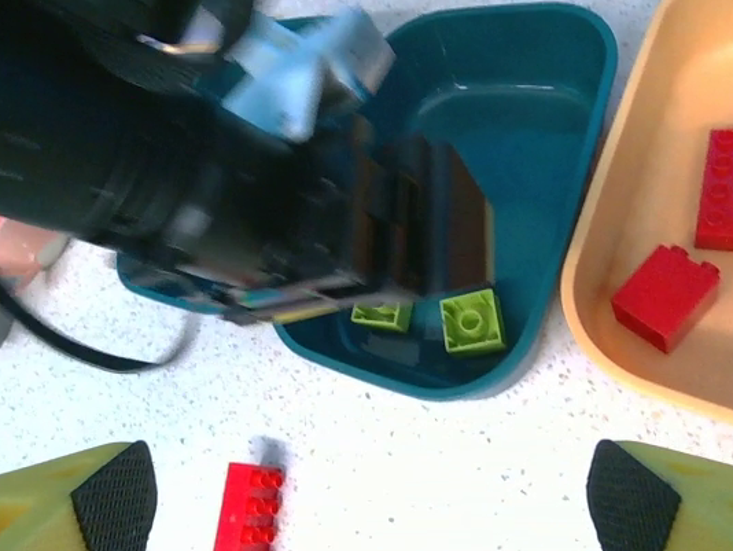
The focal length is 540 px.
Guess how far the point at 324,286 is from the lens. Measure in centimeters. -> Close to 16.7 cm.
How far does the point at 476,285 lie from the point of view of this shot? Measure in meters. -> 0.195 m.
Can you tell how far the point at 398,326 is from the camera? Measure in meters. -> Close to 0.331 m.
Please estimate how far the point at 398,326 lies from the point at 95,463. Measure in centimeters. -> About 25.9 cm.
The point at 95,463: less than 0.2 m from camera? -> yes
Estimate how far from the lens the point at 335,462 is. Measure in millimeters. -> Around 339 mm.
